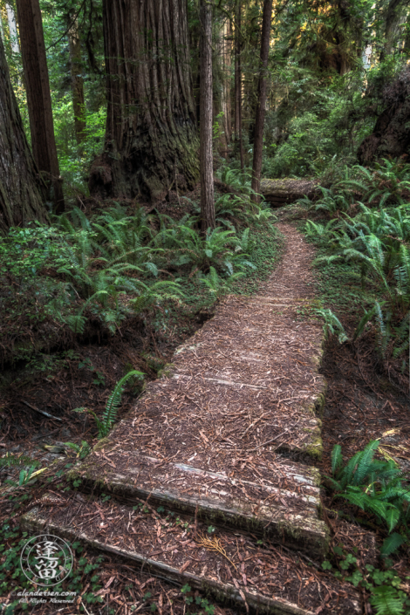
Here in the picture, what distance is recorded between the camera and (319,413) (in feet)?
10.1

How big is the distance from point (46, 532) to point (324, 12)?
60.4 feet

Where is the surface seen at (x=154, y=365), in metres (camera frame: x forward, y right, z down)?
(3.99, -0.55, 0.64)

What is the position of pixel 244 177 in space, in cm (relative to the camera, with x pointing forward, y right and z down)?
(970, 107, -349)

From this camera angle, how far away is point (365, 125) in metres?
10.2

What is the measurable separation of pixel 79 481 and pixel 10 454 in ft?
2.38

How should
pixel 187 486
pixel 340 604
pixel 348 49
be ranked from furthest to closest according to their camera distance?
pixel 348 49, pixel 187 486, pixel 340 604

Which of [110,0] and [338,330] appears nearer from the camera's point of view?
[338,330]

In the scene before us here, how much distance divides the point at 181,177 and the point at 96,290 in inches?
193

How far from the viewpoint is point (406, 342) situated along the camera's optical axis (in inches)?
161

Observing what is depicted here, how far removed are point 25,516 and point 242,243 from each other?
18.6ft

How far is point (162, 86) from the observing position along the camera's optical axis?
308 inches

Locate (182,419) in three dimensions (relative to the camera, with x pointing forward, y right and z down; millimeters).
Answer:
(2848, -175, 880)

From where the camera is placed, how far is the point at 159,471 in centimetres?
232

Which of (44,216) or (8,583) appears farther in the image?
(44,216)

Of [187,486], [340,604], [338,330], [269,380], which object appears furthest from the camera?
[338,330]

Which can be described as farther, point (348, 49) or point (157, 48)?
point (348, 49)

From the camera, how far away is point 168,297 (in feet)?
15.0

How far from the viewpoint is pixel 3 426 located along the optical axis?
3127 millimetres

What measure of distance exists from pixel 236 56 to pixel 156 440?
8.82 m

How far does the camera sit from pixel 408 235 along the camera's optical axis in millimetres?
5465

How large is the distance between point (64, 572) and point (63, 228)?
5.39 meters

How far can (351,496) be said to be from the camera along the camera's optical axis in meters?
2.11
